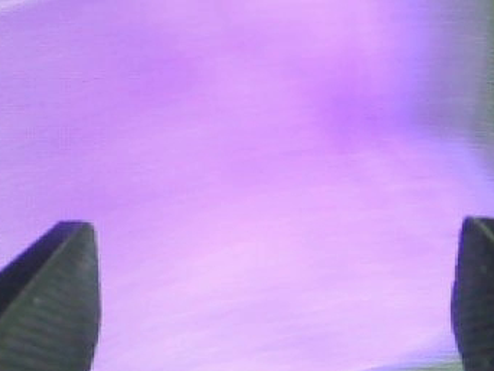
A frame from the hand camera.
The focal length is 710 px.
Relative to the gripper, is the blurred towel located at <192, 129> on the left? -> Yes
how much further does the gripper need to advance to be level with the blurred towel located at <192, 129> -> 0.102 m
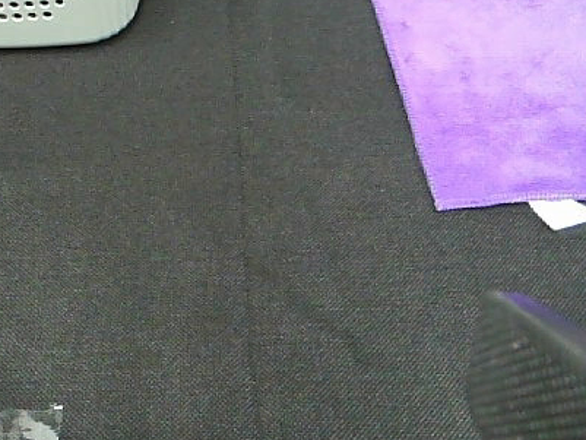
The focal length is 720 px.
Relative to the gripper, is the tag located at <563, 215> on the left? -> No
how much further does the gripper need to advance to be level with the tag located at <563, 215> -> 0.272 m
